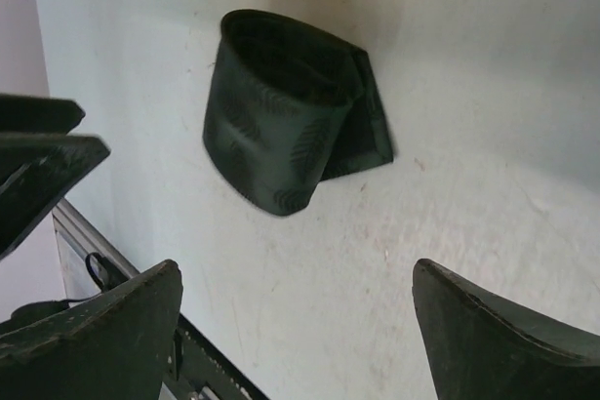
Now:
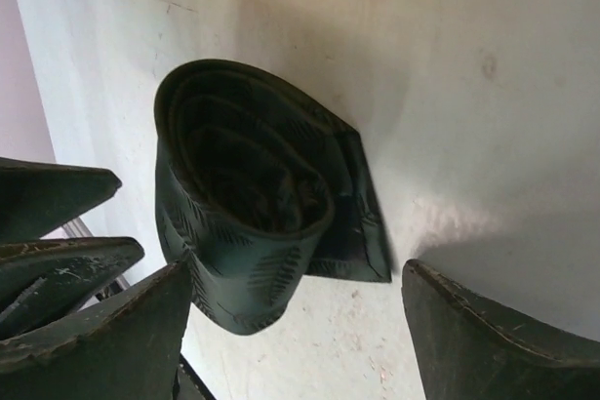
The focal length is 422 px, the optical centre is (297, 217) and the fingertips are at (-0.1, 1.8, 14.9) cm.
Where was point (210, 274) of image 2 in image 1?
[257, 152]
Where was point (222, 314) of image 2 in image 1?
[264, 192]
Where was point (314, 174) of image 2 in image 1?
[334, 85]
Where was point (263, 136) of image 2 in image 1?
[293, 66]
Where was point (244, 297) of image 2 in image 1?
[285, 171]
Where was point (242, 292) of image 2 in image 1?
[284, 165]
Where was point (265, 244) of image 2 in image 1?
[308, 112]
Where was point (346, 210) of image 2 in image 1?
[358, 109]
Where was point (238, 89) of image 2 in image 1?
[274, 32]
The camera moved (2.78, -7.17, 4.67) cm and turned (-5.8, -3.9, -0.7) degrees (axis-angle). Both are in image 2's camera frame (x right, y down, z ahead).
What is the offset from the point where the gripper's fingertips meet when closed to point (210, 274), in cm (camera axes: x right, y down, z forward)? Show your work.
Match in image 1: (257, 152)
Lens distortion: small
Corrected for the turn = (257, 152) rotated by (5.8, 3.9, 0.7) degrees = (286, 107)
Parallax in y = 107 - 274 = -167 px
Pixels from centre = 107 - 217 = -110 px
Depth = (focal length × move down - pixels from centre × move ahead) / parallax = (422 × (-7.17) - (-110) × 4.67) / (-167) = (-3025.74 - (-513.7)) / (-167) = -2512.04 / (-167) = 15.0 cm
Right of the camera = (x - centre x) × depth / focal length = (210 - 297) × 15.0 / 422 = -3.1 cm
Down from the camera = (y - centre y) × depth / focal length = (274 - 217) × 15.0 / 422 = 2.0 cm
Offset = (right, down, depth) - fingertips = (-3.1, 2.0, 15.0) - (-0.1, 1.8, 14.9) = (-3.0, 0.2, 0.1) cm
Between the fingers? maybe
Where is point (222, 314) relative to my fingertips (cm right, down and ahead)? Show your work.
Match in image 1: (264, 192)
Lens distortion: small
Corrected for the turn = (264, 192) rotated by (5.8, 3.9, 0.7) degrees = (293, 149)
Parallax in y = 149 - 314 = -165 px
Pixels from centre = 149 - 217 = -68 px
Depth = (focal length × move down - pixels from centre × move ahead) / parallax = (422 × (-7.17) - (-68) × 4.67) / (-165) = (-3025.74 - (-317.56)) / (-165) = -2708.18 / (-165) = 16.4 cm
Right of the camera = (x - centre x) × depth / focal length = (222 - 297) × 16.4 / 422 = -2.9 cm
Down from the camera = (y - centre y) × depth / focal length = (314 - 217) × 16.4 / 422 = 3.8 cm
Offset = (right, down, depth) - fingertips = (-2.9, 3.8, 16.4) - (-0.1, 1.8, 14.9) = (-2.8, 2.0, 1.5) cm
Between the fingers? no
